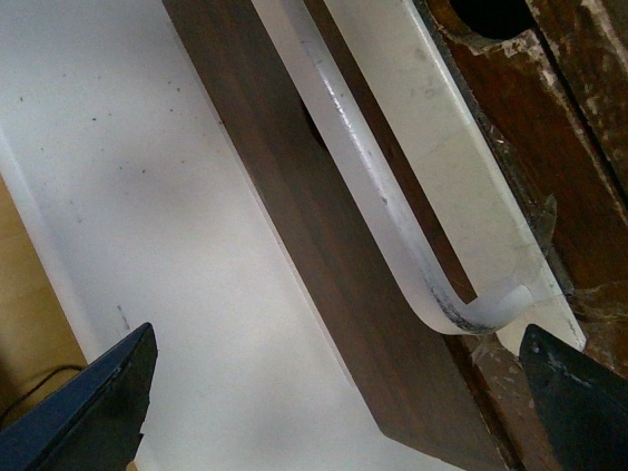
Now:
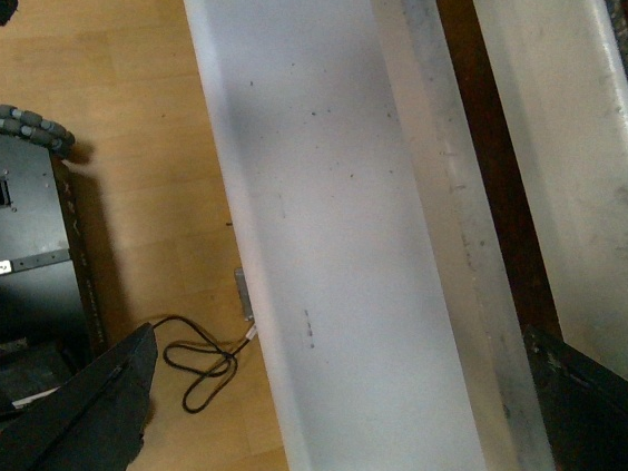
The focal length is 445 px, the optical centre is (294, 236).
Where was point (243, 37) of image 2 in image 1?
[2, 52]
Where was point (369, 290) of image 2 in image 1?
[180, 273]
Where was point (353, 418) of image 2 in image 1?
[187, 396]
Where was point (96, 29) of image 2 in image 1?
out of view
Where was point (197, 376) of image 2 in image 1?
hidden
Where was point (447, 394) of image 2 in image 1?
[275, 353]
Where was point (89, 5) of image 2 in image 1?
out of view
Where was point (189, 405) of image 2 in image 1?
hidden
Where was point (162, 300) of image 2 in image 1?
[46, 352]
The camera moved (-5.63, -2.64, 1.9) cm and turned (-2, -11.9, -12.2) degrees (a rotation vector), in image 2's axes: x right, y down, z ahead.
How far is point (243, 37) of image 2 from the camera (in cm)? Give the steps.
Match in image 1: (2, 52)
Lens distortion: small
Corrected for the turn = (2, 52) rotated by (2, 11.9, 12.2) degrees = (157, 8)
Parallax in x = 157 - 243 = -86 px
Pixels from centre = 157 - 294 = -137 px
Depth = (focal length * move right - pixels from centre * move ahead) / parallax = (445 * (-5.63) - (-137) * 1.9) / (-86) = (-2505.35 - (-260.3)) / (-86) = -2245.05 / (-86) = 26.1 cm
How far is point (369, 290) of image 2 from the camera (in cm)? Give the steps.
Match in image 1: (180, 273)
Lens distortion: small
Corrected for the turn = (180, 273) rotated by (2, 11.9, 12.2) degrees = (271, 242)
Parallax in x = 271 - 369 = -98 px
Pixels from centre = 271 - 294 = -23 px
Depth = (focal length * move right - pixels from centre * move ahead) / parallax = (445 * (-5.63) - (-23) * 1.9) / (-98) = (-2505.35 - (-43.7)) / (-98) = -2461.65 / (-98) = 25.1 cm
